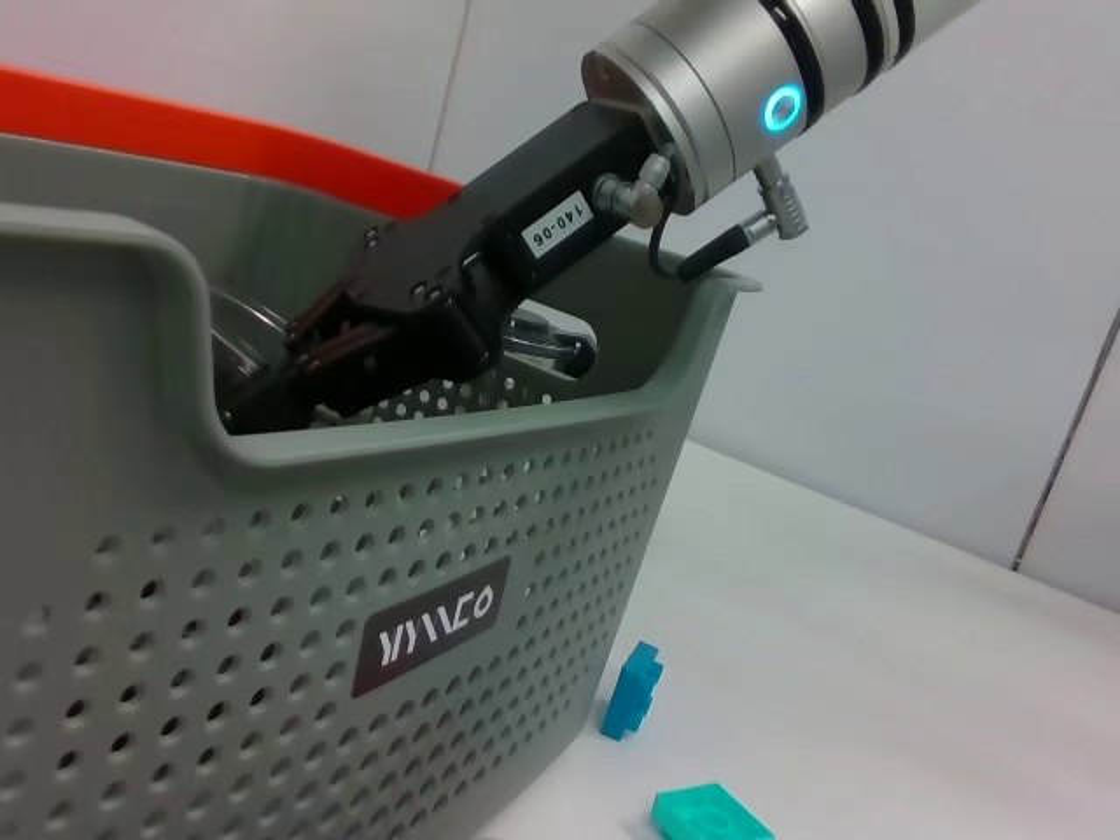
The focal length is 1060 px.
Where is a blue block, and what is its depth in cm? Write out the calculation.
Pixel: (632, 699)
Endpoints: (617, 739), (650, 646)
Size in pixels = √((650 - 617)² + (739 - 646)²) = 99 px
True size ≈ 4.0 cm
Distance = focal length × true size / size in pixels = 1060 × 4.0 / 99 = 42.8 cm
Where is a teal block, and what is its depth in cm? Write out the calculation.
Pixel: (706, 812)
Endpoints: (653, 812), (749, 812)
Size in pixels = 749 - 653 = 96 px
True size ≈ 3.7 cm
Distance = focal length × true size / size in pixels = 1060 × 3.7 / 96 = 40.9 cm
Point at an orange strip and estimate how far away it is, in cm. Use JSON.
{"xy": [41, 105], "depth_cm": 39.9}
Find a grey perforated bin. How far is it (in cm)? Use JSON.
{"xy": [196, 573], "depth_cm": 19.1}
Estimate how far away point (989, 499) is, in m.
0.86
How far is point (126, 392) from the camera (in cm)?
16.2
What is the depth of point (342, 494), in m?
0.21
